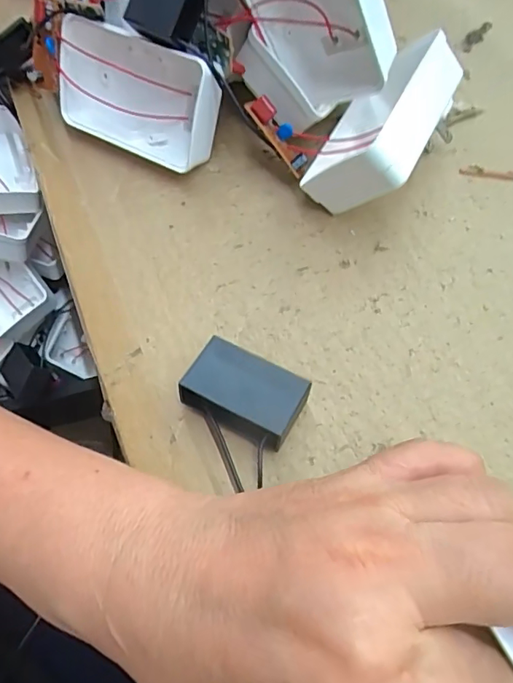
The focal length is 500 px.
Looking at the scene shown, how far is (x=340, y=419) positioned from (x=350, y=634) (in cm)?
11.3

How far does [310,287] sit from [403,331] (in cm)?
5.0

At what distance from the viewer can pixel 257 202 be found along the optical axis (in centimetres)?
27.0

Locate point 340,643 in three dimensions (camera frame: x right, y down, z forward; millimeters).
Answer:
(18, 65, 107)

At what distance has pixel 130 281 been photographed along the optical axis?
25.3cm

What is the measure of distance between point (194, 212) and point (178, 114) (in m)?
0.06

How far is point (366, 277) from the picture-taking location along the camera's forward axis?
246 millimetres

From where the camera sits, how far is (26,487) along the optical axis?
167 millimetres

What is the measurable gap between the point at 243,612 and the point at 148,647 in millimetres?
30

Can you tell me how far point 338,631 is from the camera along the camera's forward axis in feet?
0.36

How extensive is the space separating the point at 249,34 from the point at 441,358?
0.18 meters

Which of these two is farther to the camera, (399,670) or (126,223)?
(126,223)

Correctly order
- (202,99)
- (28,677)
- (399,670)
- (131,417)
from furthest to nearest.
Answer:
(28,677), (202,99), (131,417), (399,670)

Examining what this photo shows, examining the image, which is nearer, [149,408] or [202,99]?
[149,408]

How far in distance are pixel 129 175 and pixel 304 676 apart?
254 millimetres

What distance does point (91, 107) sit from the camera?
10.99 inches

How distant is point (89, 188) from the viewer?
0.28 m

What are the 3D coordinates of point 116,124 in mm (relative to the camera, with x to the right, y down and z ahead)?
(-80, -125, 285)

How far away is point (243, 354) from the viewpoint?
21.3cm

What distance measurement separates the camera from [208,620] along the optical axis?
12.5 centimetres

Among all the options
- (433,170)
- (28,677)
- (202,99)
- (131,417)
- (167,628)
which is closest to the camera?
(167,628)

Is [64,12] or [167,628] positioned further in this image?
[64,12]

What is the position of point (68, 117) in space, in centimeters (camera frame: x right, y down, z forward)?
(-10.9, -13.0, 28.8)
